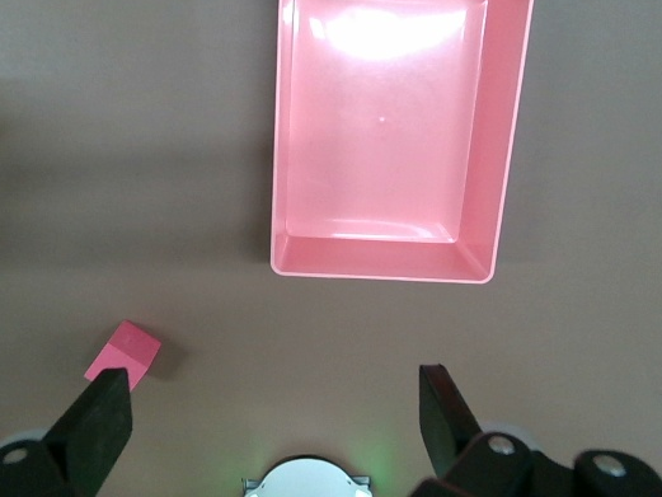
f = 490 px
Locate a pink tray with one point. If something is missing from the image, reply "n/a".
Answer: column 508, row 127
